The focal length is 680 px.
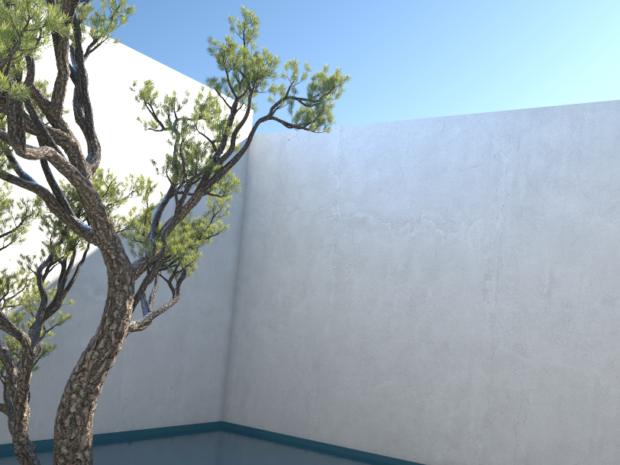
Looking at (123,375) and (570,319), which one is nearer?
(570,319)

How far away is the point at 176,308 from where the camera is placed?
19.0 feet

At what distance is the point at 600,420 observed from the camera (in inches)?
176

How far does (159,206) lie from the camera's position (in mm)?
3474

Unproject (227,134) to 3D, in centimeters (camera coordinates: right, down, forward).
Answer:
(-41, -48, 341)

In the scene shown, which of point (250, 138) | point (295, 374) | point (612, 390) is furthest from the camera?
point (295, 374)

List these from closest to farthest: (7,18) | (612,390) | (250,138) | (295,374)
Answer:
1. (7,18)
2. (250,138)
3. (612,390)
4. (295,374)

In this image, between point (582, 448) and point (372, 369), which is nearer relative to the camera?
point (582, 448)

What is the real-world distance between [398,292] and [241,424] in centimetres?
198

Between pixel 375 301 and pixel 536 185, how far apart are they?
1.55 metres

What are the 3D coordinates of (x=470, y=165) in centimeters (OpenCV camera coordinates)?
(125, -52, 530)

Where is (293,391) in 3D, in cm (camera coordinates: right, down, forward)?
(-15, 140, 587)

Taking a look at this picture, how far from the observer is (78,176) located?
9.52 feet

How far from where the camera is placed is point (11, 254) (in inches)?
179

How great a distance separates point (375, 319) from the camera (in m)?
5.54

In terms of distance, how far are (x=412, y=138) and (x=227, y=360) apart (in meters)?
2.66

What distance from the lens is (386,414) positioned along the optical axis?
17.5 ft

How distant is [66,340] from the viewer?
488 centimetres

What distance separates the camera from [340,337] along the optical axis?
570 centimetres

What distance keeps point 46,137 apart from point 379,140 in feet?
11.2

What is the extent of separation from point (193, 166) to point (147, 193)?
0.70 m

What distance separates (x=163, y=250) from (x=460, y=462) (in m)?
3.00

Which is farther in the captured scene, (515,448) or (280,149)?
(280,149)
